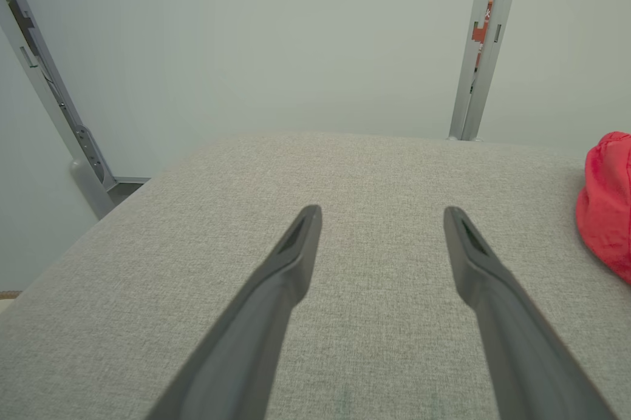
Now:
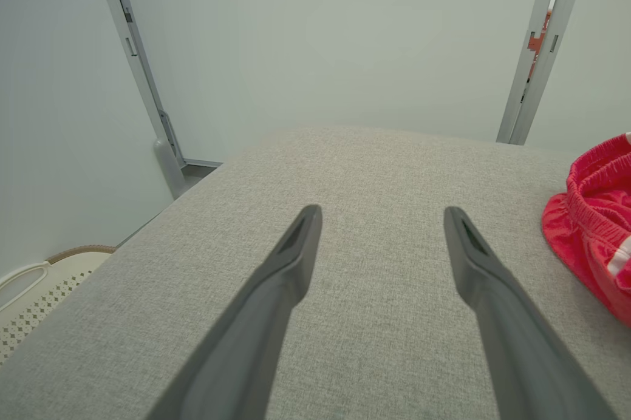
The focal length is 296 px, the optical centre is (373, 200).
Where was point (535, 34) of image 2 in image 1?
[478, 24]
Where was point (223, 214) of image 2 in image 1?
[126, 256]
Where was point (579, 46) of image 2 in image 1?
[522, 34]
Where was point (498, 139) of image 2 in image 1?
[451, 131]
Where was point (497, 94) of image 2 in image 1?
[446, 87]
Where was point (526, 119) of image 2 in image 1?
[477, 111]
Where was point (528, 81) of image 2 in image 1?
[475, 70]
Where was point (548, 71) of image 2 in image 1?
[494, 61]
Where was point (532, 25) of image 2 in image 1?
[475, 15]
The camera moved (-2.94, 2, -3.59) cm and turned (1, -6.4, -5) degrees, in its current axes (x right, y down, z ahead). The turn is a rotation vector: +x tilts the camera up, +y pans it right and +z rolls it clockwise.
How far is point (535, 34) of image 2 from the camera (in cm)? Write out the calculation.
In image 1: (478, 24)
Lens distortion: small
Corrected for the turn = (478, 24) rotated by (-1, 6.4, 5) degrees = (531, 34)
Shift in x = 531 - 535 = -4 px, too small to triangulate
Estimated depth ~ 62.7 cm
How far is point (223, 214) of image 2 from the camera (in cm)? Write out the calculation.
In image 1: (126, 256)
Lens distortion: too large to triangulate
Estimated depth ~ 29.5 cm
